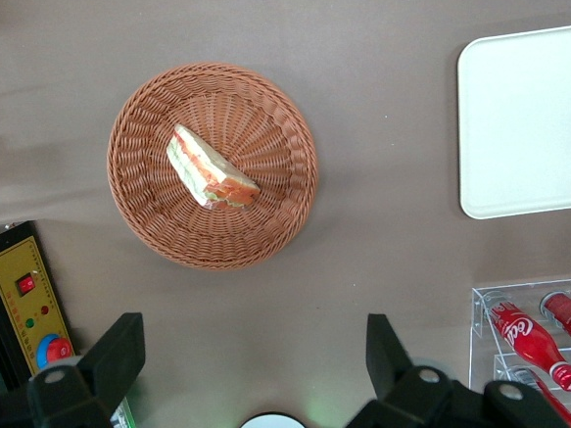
Prompt: Fingertips to the basket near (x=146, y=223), what's the distance, in millimetres? Digits only.
Response: 442

